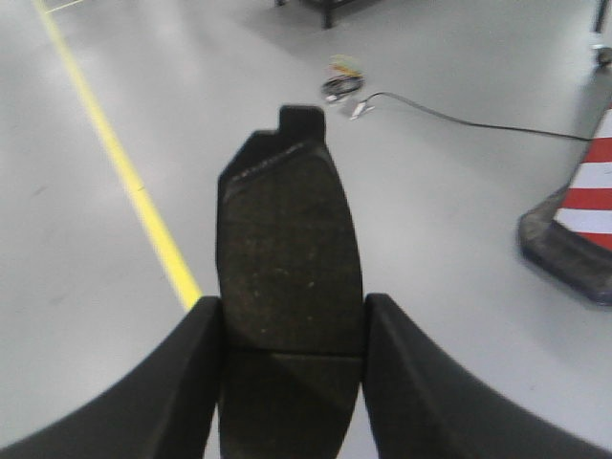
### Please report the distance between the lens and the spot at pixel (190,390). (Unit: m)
That's 0.084 meters.

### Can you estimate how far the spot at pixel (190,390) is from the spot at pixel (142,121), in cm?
That's roughly 236.4 centimeters.

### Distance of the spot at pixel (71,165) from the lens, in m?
Roughly 2.105 meters.

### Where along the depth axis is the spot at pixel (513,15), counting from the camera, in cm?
Estimated at 242.2 centimeters.

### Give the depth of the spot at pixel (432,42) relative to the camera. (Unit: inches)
Looks like 93.7 inches.

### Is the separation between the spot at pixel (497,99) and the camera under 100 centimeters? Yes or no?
no

